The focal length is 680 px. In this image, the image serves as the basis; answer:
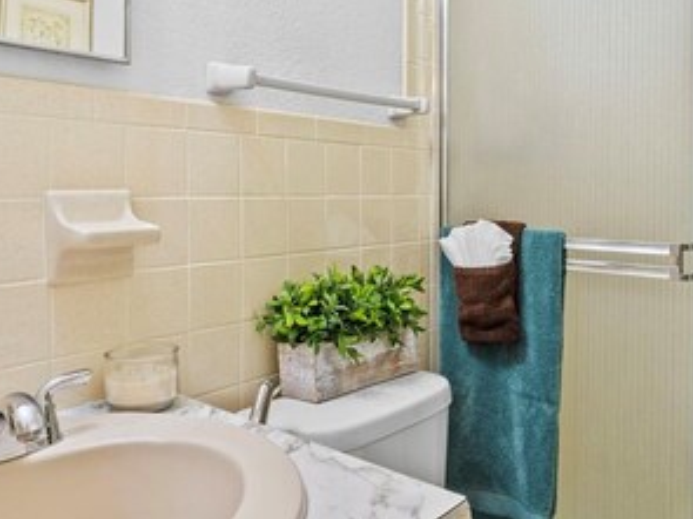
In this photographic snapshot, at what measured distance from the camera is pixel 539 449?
51.8 inches

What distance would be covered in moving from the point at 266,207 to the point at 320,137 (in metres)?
0.19

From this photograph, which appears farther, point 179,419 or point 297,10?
point 297,10

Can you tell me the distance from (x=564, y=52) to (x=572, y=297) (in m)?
0.50

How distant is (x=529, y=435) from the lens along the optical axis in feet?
4.34

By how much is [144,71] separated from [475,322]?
0.76m

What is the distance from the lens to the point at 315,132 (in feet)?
4.11

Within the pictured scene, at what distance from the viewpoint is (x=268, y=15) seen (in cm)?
116

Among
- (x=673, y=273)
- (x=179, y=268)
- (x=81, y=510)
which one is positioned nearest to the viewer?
(x=81, y=510)

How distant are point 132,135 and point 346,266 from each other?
52 cm

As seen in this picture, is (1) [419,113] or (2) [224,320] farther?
(1) [419,113]

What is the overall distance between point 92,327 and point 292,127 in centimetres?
49

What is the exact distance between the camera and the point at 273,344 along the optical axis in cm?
120

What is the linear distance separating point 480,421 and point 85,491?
33.1 inches

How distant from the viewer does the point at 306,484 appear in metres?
0.71

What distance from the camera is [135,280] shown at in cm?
99

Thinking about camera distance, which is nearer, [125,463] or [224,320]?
[125,463]

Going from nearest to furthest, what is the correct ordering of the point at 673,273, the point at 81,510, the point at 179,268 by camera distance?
the point at 81,510
the point at 179,268
the point at 673,273

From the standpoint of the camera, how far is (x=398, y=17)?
1.44 meters

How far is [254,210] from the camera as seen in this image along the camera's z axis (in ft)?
3.79

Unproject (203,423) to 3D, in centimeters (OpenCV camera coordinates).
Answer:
(-17, 20, 84)

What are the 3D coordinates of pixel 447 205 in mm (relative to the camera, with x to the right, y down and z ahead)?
(231, -129, 1554)

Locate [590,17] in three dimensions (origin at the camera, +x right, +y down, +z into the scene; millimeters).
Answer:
(485, -484, 1311)
